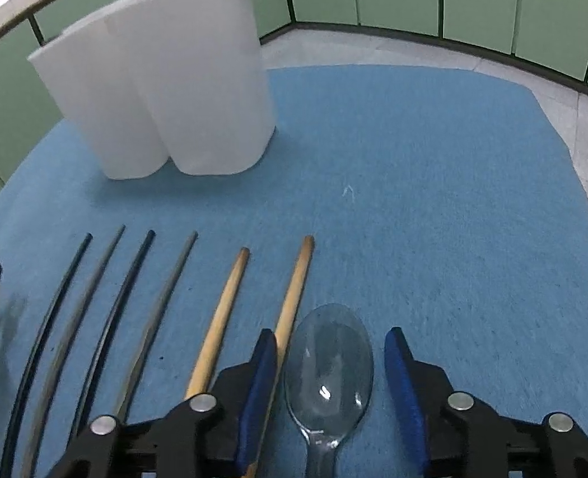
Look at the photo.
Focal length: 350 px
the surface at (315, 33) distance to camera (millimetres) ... 1740
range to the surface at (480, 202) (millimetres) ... 160
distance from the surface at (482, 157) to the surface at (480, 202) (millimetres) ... 39
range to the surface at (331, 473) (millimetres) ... 99
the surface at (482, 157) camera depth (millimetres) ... 181
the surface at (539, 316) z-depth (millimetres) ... 117
